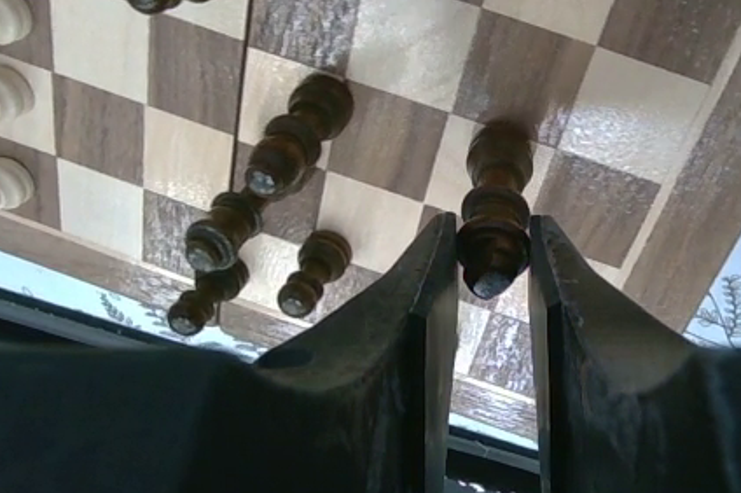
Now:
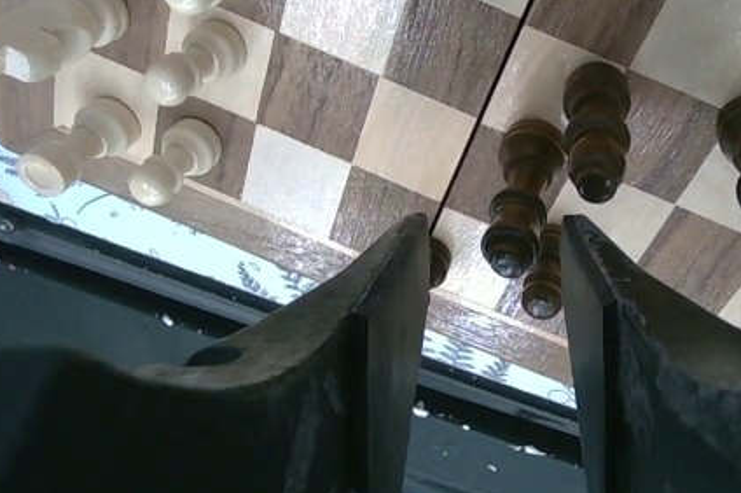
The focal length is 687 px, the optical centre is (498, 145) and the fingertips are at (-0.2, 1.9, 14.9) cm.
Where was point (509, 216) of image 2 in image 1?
[215, 219]
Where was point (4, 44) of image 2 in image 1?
out of view
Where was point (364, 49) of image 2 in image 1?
[127, 82]
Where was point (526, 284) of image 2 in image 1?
[285, 284]
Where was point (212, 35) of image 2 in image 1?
out of view
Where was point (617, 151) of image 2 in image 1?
[292, 151]
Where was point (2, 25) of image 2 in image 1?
out of view
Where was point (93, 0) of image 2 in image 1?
out of view
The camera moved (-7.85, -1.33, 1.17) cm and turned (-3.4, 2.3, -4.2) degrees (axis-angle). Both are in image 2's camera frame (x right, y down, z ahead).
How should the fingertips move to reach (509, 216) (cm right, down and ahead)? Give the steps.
Same point in image 1: (215, 219)
Lens distortion: small
With the camera's turn undone = (215, 219) rotated by (3.4, -2.3, 4.2) degrees = (180, 157)
Parallax in x = 180 - 509 = -329 px
Pixels from centre = 180 - 498 = -318 px
Depth = (focal length * move right - pixels from centre * move ahead) / parallax = (687 * (-7.85) - (-318) * 1.17) / (-329) = (-5392.95 - (-372.06)) / (-329) = -5020.89 / (-329) = 15.3 cm
Right of the camera = (x - centre x) * depth / focal length = (509 - 498) * 15.3 / 687 = 0.2 cm
Down from the camera = (y - centre y) * depth / focal length = (216 - 145) * 15.3 / 687 = 1.6 cm
From the fingertips = (right, down, depth) - fingertips = (0.2, 1.6, 15.3) - (-0.2, 1.9, 14.9) = (0.4, -0.3, 0.4) cm
Would the fingertips close on that exact spot? maybe
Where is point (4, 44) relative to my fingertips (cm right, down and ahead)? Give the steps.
Same point in image 1: out of view, so can't triangulate
Depth by eye: about 15.4 cm
Right of the camera = (x - centre x) * depth / focal length = (4 - 498) * 15.4 / 687 = -11.1 cm
Down from the camera = (y - centre y) * depth / focal length = (44 - 145) * 15.4 / 687 = -2.3 cm
From the fingertips = (right, down, depth) - fingertips = (-11.1, -2.3, 15.4) - (-0.2, 1.9, 14.9) = (-10.9, -4.2, 0.5) cm
Would the fingertips close on that exact spot? no
